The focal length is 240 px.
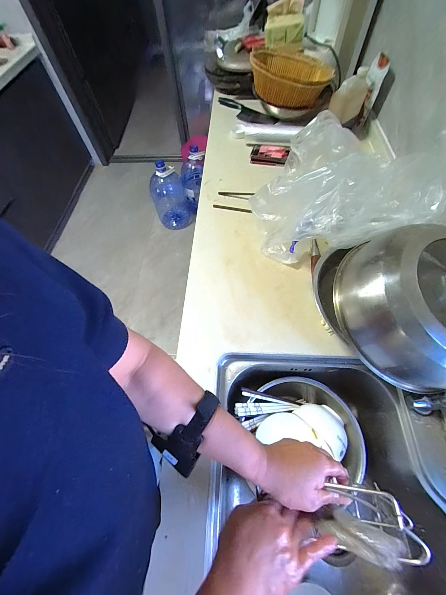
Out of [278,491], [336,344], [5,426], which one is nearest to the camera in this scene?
[5,426]

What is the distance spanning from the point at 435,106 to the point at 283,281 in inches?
22.46

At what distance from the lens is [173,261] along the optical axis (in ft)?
5.598

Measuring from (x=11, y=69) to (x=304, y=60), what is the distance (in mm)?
1745

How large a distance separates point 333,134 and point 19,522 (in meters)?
0.725

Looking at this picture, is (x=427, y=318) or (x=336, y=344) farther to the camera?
(x=336, y=344)

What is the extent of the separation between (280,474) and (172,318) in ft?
3.794

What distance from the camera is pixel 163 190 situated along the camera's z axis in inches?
63.84

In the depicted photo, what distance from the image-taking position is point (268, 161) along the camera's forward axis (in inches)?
31.92

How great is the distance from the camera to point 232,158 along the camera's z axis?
0.849 metres

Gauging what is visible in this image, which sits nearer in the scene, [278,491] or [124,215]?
[278,491]

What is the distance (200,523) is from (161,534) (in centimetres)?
6.3

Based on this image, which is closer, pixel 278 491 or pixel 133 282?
pixel 278 491

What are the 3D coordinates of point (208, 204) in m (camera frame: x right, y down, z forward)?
(-0.044, -0.285, 0.734)

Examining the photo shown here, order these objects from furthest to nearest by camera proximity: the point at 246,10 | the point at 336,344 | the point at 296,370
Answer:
the point at 246,10
the point at 296,370
the point at 336,344

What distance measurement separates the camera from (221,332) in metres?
0.544

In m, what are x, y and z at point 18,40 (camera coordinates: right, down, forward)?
(-1.263, -1.588, 1.478)

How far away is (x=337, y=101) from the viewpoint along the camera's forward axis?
2.476 ft

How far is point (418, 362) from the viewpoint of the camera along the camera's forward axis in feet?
1.244

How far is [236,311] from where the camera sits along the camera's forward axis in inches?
22.44

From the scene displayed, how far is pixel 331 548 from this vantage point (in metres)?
0.289

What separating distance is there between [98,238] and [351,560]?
2063 mm

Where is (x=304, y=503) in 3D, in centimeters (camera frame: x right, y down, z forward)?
(9.8, 24.8, 28.8)
